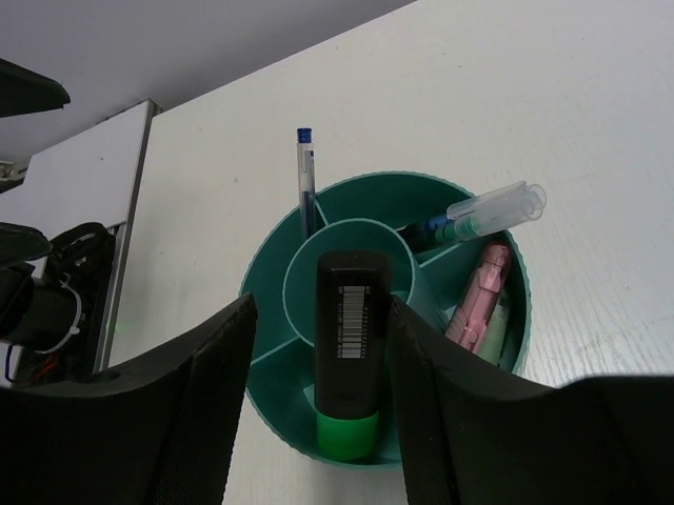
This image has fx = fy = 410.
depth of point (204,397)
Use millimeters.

93

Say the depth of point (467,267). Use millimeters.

211

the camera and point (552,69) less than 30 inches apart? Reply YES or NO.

YES.

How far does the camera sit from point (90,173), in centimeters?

52.3

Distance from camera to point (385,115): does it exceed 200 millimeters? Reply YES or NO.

YES.

